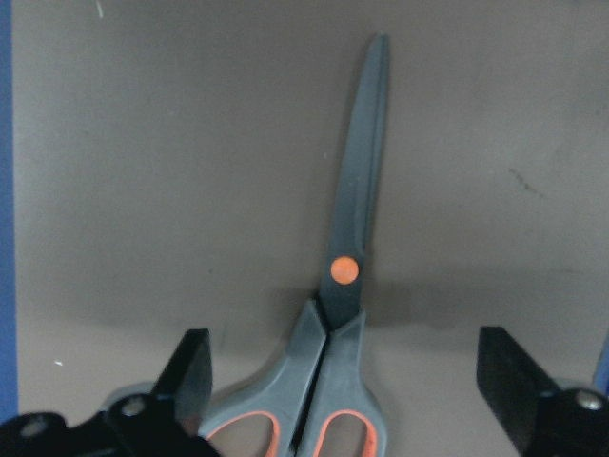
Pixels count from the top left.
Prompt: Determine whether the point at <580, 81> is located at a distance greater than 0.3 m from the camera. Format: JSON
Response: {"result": false}

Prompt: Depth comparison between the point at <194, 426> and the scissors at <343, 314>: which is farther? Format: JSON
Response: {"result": "scissors at <343, 314>"}

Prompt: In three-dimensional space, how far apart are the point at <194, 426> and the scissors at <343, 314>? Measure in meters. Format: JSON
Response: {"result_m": 0.065}

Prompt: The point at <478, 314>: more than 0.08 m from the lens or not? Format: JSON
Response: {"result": true}

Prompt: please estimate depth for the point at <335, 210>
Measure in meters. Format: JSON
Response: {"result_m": 0.158}

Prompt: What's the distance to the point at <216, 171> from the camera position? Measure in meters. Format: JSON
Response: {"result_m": 0.159}

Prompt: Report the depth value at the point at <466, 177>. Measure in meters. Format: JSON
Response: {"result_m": 0.159}

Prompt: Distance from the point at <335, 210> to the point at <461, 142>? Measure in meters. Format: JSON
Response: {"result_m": 0.051}

